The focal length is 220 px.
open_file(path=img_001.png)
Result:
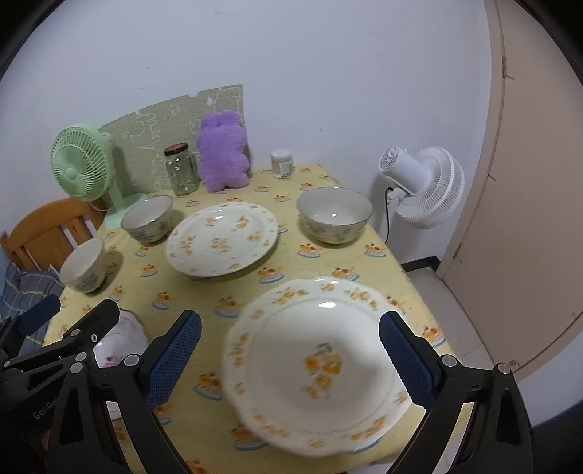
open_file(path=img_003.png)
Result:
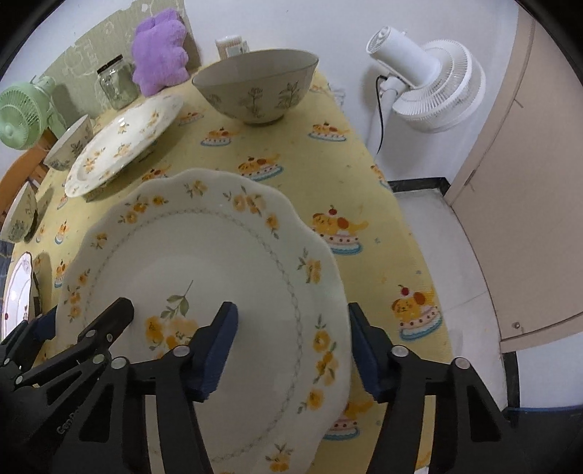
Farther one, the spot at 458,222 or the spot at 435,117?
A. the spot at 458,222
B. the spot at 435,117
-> A
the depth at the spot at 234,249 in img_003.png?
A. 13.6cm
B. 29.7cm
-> A
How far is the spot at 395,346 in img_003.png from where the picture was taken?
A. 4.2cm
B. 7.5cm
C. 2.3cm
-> B
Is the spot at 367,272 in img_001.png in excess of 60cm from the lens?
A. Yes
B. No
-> B
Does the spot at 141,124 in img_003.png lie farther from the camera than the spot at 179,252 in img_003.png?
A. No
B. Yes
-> B
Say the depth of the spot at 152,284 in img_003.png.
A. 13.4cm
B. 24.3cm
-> A
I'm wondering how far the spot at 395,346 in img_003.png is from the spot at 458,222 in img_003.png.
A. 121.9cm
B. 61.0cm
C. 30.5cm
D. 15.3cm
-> A
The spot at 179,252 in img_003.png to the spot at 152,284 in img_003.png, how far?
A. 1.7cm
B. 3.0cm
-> B
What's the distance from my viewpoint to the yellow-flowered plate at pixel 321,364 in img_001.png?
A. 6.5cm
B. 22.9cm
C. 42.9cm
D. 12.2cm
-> B
